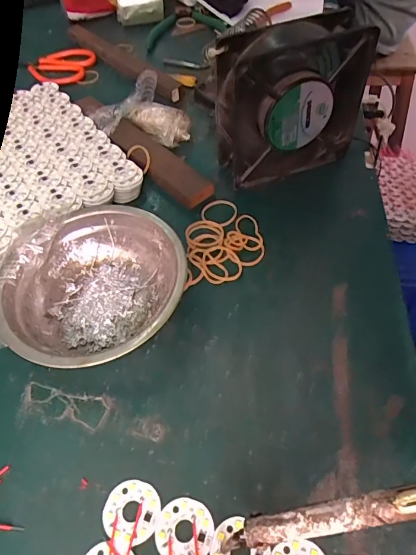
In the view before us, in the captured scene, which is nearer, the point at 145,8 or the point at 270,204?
the point at 270,204

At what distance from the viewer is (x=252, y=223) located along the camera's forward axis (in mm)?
348

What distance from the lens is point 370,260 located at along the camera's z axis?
325 millimetres

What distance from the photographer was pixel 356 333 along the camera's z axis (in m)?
0.281

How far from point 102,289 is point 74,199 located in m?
0.096

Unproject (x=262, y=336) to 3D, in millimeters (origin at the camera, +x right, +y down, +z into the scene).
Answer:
(39, 42, 287)

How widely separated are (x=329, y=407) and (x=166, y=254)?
152 mm

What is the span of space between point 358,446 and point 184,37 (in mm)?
579

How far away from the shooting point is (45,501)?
0.227 meters

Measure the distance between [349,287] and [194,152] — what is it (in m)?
0.217

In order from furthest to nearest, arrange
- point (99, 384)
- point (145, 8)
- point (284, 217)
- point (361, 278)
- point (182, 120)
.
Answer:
1. point (145, 8)
2. point (182, 120)
3. point (284, 217)
4. point (361, 278)
5. point (99, 384)

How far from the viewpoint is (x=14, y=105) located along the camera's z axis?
0.443 m

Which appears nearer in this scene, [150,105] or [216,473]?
[216,473]

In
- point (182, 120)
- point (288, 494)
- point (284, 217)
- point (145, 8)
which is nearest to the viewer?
point (288, 494)

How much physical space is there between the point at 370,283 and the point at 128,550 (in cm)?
23.8

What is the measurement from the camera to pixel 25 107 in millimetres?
441

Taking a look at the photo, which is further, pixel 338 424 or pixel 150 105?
pixel 150 105

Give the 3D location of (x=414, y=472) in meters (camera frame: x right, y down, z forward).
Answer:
(0.118, 0.111, 0.230)

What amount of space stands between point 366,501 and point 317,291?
0.523ft

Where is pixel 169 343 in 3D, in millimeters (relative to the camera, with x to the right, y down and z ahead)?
(-27, 47, 286)

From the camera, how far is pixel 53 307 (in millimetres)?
300

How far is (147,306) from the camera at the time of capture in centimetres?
29.9

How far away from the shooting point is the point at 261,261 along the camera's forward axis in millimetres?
324
